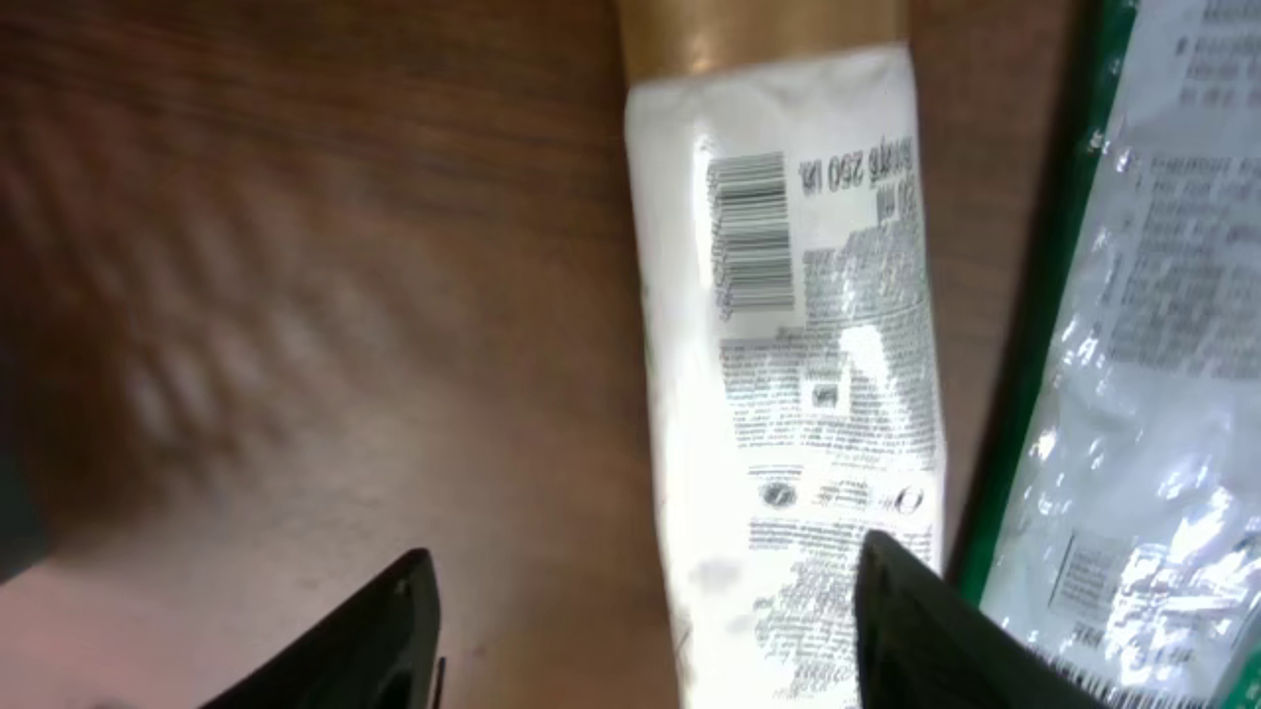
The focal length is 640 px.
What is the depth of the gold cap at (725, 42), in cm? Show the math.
Physical size ≈ 4.4 cm
Endpoints: (623, 42), (887, 42)
Apparent size = 887 - 623 = 264 px
Depth = focal length × physical size / apparent size = 640 × 4.4 / 264 = 10.7 cm
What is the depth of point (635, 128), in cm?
11.4
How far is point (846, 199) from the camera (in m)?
0.105
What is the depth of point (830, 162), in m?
0.103
